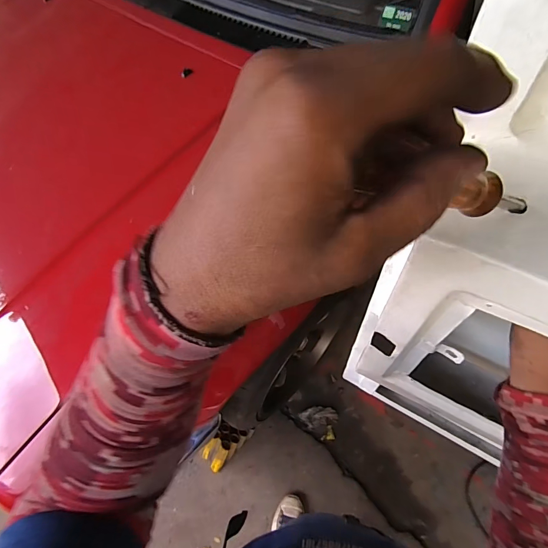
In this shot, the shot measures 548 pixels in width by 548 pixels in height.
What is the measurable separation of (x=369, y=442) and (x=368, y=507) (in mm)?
203

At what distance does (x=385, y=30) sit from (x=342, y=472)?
1.344 metres

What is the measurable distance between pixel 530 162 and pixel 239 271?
0.213 m

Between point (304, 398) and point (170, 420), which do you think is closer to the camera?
point (170, 420)

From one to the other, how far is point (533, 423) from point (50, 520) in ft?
1.008

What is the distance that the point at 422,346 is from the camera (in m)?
0.307

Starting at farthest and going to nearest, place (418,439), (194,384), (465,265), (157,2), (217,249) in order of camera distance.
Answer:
(418,439) → (157,2) → (465,265) → (194,384) → (217,249)

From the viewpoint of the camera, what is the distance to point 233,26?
2.818 ft

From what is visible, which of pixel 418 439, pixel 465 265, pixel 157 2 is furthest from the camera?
pixel 418 439

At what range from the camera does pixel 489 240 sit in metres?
0.192

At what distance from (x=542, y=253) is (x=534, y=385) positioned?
9.9cm

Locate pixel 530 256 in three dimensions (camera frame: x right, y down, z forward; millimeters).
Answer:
(136, -9, 186)

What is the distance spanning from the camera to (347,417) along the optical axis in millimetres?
1310

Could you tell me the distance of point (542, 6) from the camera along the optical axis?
0.570 ft

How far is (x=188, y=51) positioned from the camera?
2.745 feet

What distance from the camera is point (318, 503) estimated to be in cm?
117.1

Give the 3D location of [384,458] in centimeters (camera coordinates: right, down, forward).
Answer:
(39.5, 66.6, 123.3)

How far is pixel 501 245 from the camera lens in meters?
0.190

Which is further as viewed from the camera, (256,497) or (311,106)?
(256,497)

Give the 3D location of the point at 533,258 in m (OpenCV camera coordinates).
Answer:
(0.137, -0.008, 0.185)

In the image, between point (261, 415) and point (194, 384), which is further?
point (261, 415)

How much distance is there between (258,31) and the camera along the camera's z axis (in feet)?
2.779

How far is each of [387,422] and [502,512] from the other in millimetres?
1210
